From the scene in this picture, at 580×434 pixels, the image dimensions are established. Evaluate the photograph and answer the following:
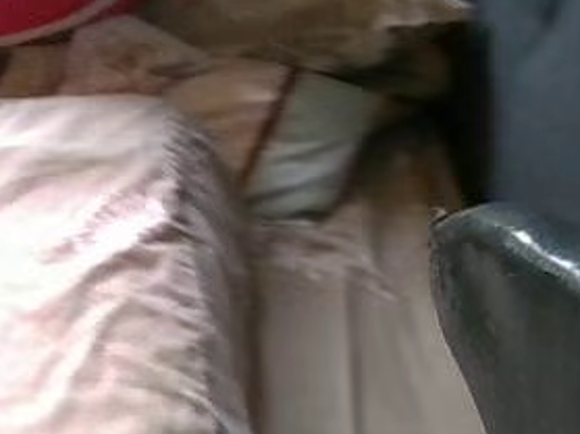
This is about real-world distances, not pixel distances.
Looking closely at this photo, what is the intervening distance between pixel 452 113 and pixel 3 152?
458 millimetres

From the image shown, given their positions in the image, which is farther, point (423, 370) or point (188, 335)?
point (423, 370)

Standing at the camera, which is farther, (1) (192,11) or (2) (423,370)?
(1) (192,11)

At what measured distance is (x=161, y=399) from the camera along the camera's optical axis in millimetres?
400

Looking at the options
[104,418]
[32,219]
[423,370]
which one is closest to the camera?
[104,418]

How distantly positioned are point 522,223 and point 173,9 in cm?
71.4

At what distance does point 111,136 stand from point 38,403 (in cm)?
24.7

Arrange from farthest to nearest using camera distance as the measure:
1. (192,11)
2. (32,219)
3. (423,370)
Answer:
(192,11) → (423,370) → (32,219)

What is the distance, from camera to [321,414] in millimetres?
551

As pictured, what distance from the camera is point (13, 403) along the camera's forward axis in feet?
1.257

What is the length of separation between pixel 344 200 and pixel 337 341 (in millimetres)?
183

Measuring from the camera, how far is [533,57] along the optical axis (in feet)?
2.196

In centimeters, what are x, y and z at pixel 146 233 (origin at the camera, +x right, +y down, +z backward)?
(-8.8, 0.9, -49.7)

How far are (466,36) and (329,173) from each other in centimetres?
19.7

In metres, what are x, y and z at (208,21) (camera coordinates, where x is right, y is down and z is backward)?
(-0.077, -0.181, -0.776)

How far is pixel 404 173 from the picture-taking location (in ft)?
2.685

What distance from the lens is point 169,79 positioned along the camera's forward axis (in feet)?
2.529

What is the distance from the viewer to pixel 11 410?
37.9 centimetres

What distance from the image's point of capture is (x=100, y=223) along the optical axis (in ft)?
1.653

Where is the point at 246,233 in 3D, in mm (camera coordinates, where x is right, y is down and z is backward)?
(-36, 13, -664)

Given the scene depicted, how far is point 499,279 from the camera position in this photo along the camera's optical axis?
0.093 metres

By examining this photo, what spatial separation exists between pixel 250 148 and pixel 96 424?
40.8cm
